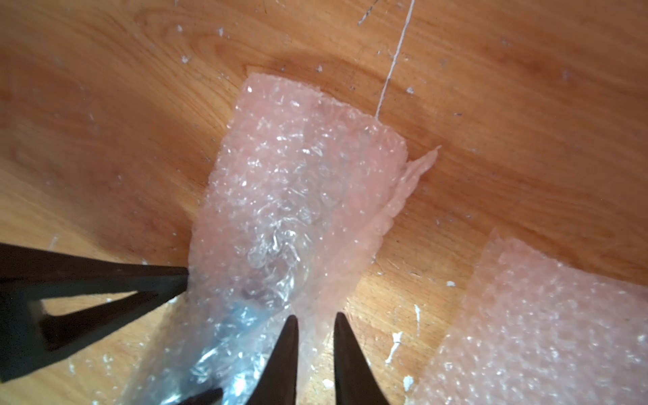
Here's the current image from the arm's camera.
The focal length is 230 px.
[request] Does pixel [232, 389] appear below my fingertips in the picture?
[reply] yes
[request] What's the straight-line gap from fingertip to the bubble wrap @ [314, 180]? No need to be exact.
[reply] 0.07 metres
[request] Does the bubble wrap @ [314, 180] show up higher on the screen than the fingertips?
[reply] yes
